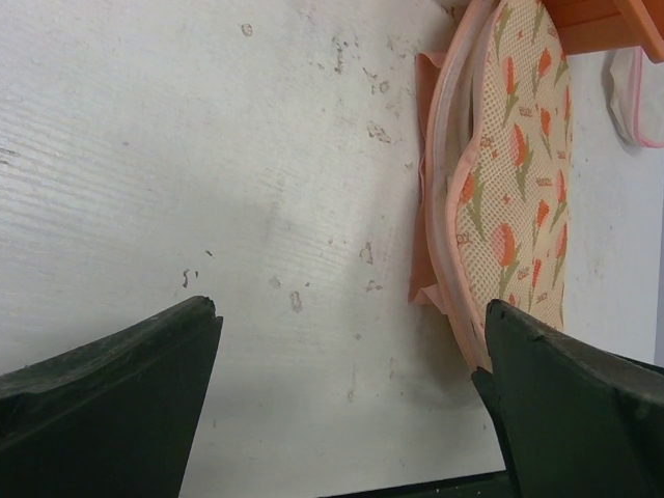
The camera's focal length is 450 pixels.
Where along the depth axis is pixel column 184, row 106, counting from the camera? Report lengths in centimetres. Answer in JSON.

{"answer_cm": 21.4}

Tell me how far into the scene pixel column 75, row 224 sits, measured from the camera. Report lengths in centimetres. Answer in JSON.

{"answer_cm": 18.6}

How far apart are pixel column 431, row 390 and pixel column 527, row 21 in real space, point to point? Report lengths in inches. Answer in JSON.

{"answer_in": 10.7}

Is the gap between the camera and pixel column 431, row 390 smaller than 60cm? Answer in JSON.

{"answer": true}

